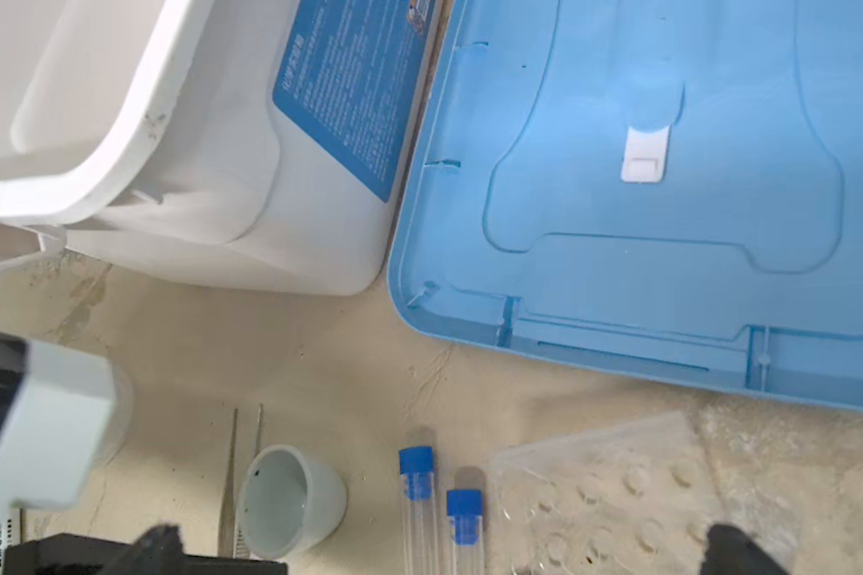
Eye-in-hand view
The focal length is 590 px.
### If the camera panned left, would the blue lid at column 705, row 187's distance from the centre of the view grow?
Yes

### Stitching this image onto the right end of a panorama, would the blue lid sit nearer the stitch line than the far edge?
No

